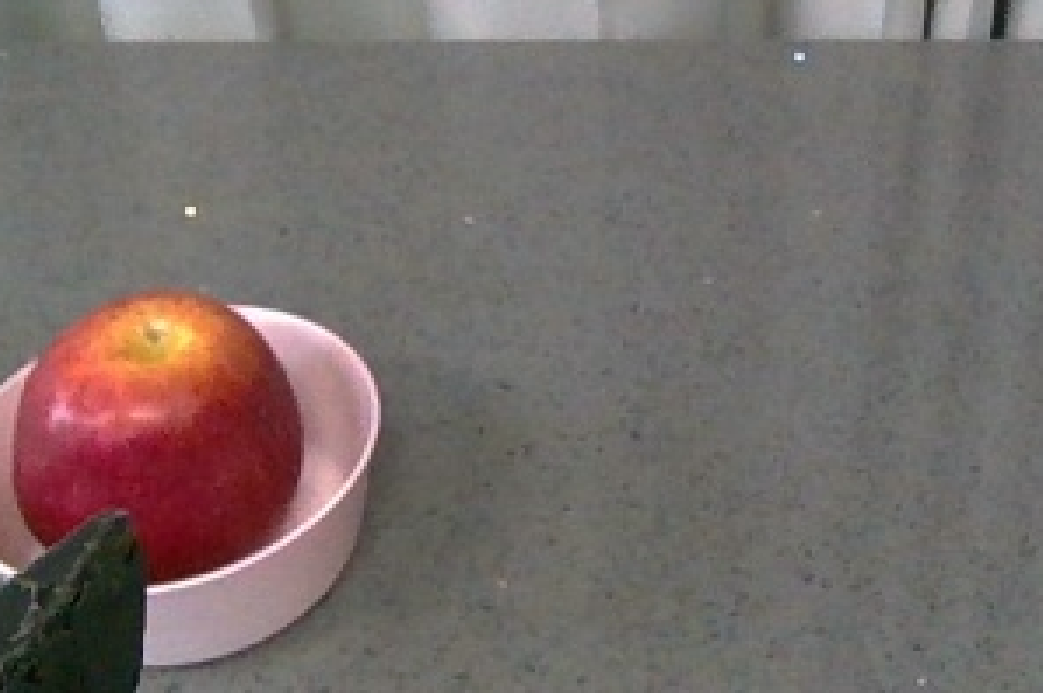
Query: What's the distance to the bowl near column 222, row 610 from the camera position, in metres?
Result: 0.369 metres.
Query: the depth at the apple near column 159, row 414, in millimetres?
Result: 363 millimetres.
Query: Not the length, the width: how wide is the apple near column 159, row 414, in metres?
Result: 0.077 metres.
